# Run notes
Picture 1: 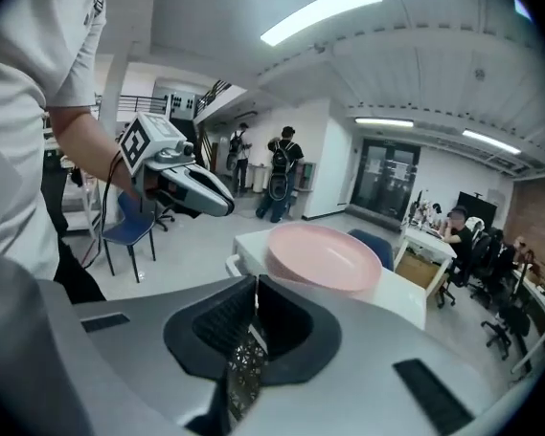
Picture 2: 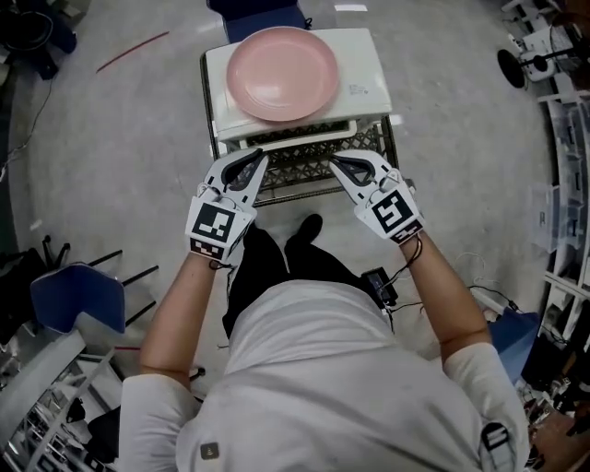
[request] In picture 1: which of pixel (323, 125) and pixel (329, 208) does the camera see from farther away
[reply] pixel (329, 208)
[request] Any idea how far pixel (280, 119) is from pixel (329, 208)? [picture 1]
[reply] 268 cm
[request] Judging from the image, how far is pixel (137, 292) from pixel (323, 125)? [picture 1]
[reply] 386 cm
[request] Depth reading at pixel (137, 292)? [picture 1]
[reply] 81 cm
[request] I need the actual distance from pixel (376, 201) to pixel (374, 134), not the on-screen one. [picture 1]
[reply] 215 cm
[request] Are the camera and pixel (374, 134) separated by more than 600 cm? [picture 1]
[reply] no
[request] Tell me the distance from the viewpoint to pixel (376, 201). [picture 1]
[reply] 435 cm
